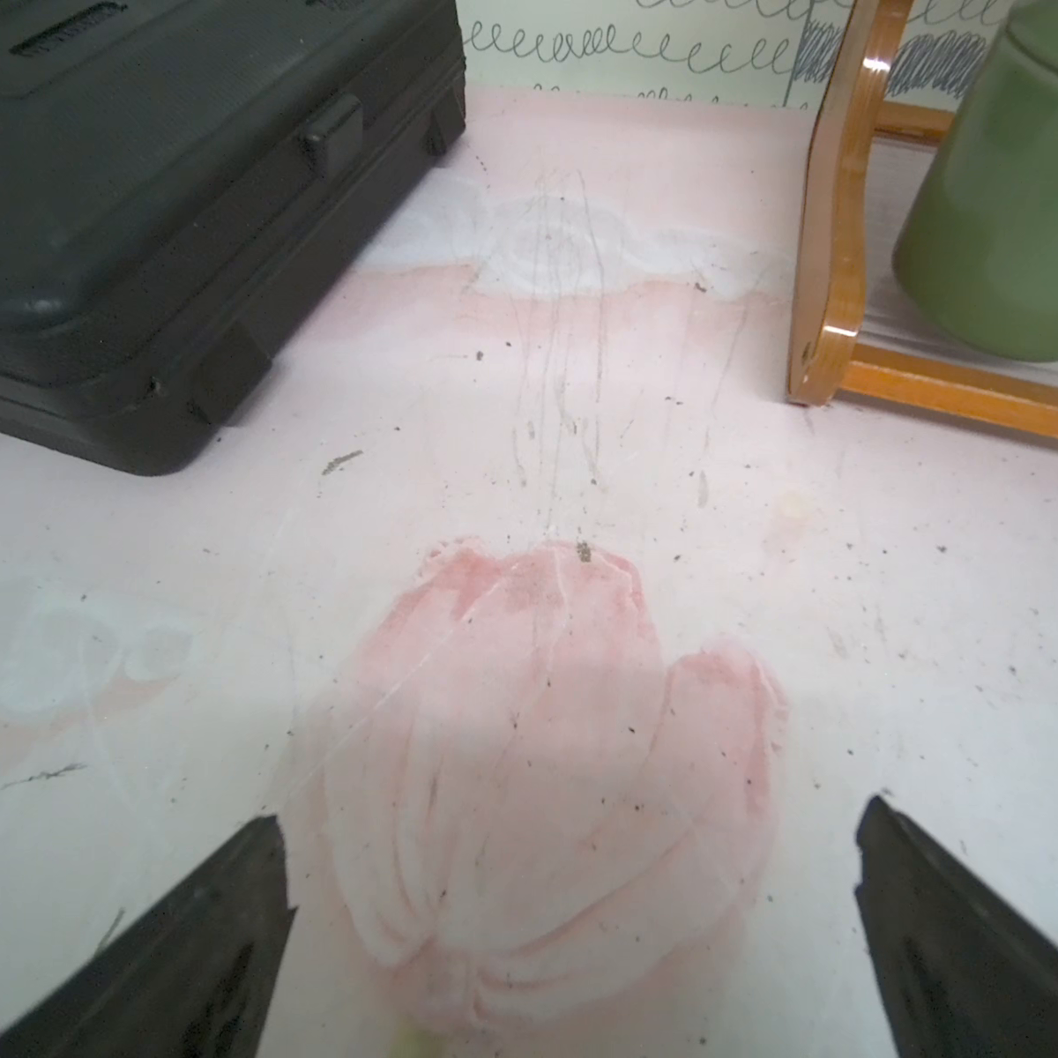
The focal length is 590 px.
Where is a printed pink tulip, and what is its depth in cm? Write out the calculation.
Position in the image: (549, 777)
Edge pixels: (325, 792), (771, 783)
Span in pixels = √((771 − 325)² + (792 − 783)²) = 446 px
Physical span ≈ 10.5 cm
Distance from the camera = focal length × physical span / span in pixels = 590 × 10.5 / 446 = 13.9 cm
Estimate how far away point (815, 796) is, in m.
0.140
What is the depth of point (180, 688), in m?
0.149
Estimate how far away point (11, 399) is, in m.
0.155
